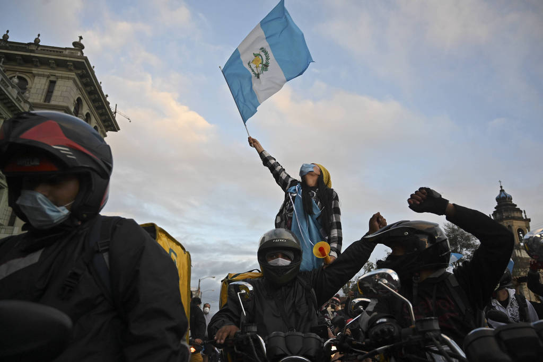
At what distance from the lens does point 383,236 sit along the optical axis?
265cm

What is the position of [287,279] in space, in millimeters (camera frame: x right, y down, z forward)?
(154, 931, 3377)

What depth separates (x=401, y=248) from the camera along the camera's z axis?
8.59 feet

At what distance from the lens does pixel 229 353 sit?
3.24m

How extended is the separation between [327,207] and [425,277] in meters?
2.05

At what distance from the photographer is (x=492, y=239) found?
2.56 m

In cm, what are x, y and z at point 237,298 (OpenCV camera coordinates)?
(-31, 107, 326)

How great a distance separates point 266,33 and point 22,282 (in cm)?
598

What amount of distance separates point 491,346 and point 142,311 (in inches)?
50.8

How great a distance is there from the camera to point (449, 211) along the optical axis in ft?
8.74

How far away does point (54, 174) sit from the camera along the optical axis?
161cm

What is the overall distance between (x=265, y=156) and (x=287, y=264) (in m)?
2.51

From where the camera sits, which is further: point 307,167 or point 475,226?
point 307,167

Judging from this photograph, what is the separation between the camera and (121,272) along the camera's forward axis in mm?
1457

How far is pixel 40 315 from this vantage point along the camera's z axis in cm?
95

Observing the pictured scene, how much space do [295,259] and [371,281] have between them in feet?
5.88

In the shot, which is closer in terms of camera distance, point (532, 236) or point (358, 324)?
point (358, 324)

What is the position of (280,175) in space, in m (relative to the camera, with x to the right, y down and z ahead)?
(0.13, -0.09, 5.33)

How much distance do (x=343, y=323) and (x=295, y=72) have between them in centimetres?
474

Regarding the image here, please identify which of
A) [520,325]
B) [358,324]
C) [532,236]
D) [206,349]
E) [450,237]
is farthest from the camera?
[450,237]

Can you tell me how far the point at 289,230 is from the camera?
3799mm

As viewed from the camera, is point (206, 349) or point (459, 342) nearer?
point (459, 342)

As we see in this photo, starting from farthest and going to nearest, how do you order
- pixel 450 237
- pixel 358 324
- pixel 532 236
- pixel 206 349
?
pixel 450 237 > pixel 532 236 > pixel 206 349 > pixel 358 324
